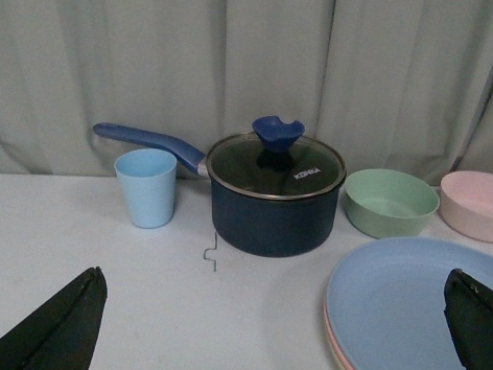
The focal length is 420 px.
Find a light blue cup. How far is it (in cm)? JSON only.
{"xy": [150, 195], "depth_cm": 51.0}
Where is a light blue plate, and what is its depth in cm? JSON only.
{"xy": [385, 293], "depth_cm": 43.7}
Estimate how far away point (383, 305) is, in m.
0.422
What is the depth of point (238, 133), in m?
0.579
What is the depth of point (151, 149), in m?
0.552
